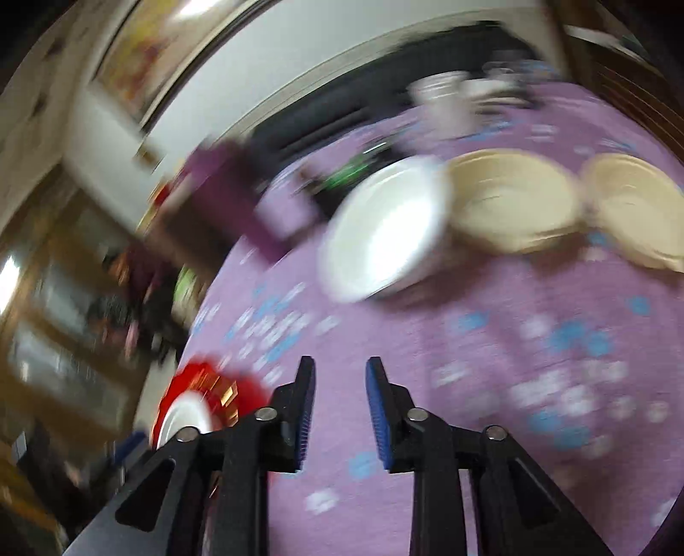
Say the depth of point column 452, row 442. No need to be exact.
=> About 6 centimetres from the camera.
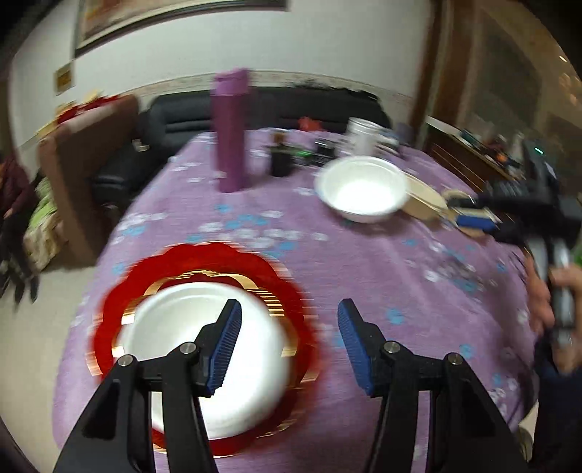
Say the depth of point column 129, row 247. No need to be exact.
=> About 26 centimetres from the camera.
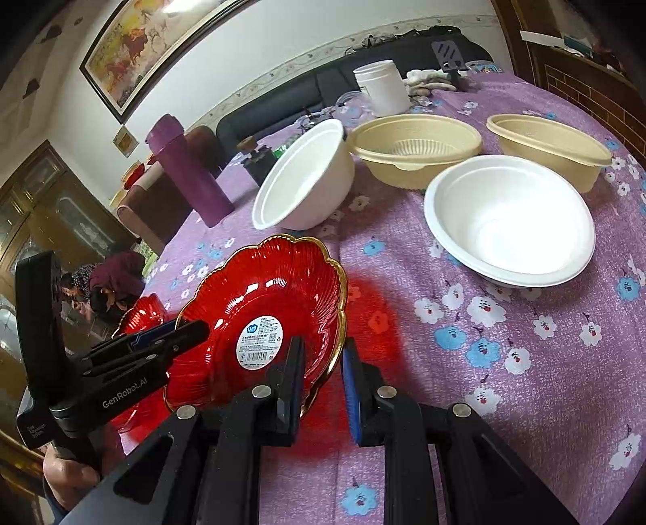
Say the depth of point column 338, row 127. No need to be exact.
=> About 22 centimetres from the camera.
